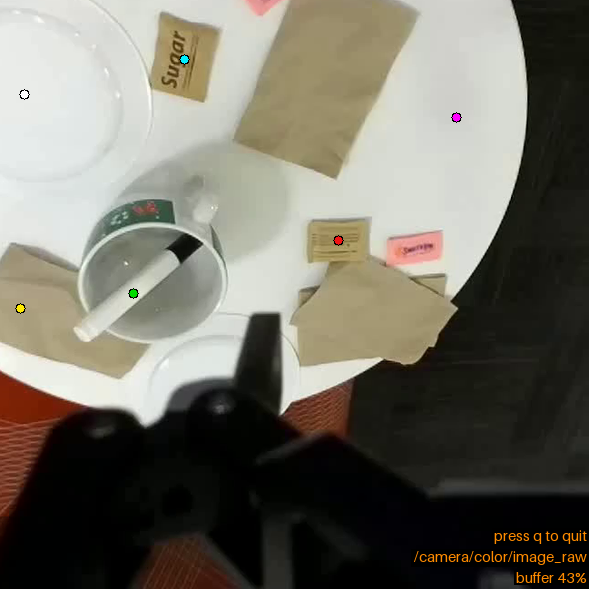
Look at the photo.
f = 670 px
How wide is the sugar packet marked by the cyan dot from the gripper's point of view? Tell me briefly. Roughly 1.8 in.
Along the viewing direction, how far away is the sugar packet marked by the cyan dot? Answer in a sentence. The depth is 21.6 in.
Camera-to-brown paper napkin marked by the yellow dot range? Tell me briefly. Estimated at 25.1 in.
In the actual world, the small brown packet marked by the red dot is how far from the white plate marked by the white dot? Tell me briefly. Just about 12.2 in.
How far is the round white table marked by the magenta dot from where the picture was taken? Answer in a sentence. I'd estimate 25.0 in.
